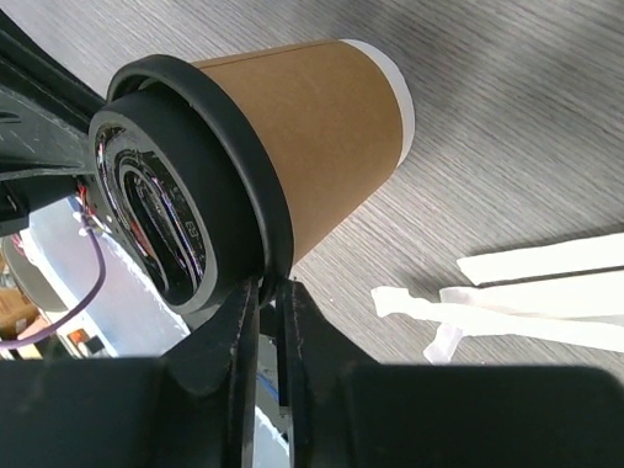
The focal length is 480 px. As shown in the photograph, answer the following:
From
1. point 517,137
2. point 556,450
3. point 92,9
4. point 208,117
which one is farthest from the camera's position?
point 92,9

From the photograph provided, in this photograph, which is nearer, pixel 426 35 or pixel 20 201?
pixel 426 35

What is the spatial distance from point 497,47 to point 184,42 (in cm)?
18.2

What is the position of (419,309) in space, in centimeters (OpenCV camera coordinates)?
(4.8, 3.4, 22.2)

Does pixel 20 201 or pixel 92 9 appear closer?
pixel 92 9

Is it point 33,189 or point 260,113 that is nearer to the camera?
point 260,113

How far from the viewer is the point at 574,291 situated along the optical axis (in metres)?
0.173

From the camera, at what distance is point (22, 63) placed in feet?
0.507

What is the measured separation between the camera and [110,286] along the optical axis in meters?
0.623

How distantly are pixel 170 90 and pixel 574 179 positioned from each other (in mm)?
130

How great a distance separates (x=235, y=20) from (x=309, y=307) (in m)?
0.175

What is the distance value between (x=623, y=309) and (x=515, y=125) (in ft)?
0.232

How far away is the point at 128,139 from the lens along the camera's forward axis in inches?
5.40

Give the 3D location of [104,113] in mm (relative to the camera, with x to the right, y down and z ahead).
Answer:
(-62, -36, 139)

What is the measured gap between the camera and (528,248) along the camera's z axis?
7.08 inches

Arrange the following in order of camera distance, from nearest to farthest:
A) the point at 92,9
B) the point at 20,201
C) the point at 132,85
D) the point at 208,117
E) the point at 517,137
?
1. the point at 208,117
2. the point at 132,85
3. the point at 517,137
4. the point at 92,9
5. the point at 20,201

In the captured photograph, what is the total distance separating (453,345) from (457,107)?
0.346 ft

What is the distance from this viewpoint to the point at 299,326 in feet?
0.330

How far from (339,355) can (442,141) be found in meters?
0.125

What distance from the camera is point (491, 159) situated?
0.177 metres

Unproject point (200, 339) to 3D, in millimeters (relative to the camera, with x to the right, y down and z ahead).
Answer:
(-22, 20, 92)

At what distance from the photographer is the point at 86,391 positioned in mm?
32

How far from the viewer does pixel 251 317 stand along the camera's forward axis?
0.375ft
